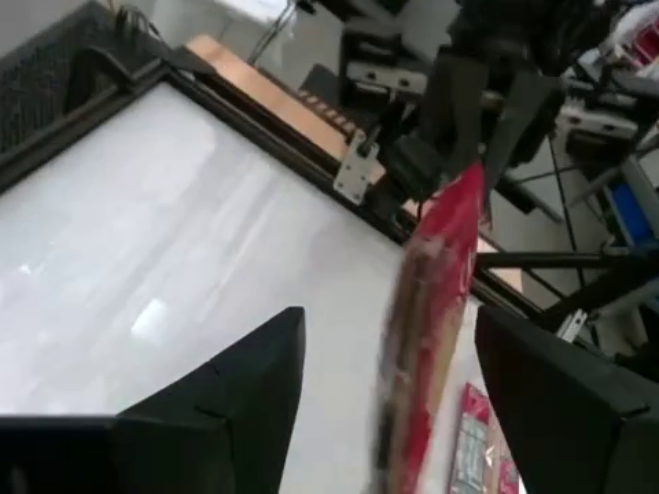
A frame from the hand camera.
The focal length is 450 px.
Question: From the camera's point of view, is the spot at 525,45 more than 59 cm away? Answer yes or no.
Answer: No

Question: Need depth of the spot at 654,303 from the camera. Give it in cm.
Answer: 246.9 cm

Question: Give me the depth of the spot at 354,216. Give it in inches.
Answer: 27.1 in

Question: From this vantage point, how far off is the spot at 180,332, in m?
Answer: 0.432 m

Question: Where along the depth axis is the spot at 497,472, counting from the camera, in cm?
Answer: 52.8 cm

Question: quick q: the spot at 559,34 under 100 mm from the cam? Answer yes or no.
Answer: No

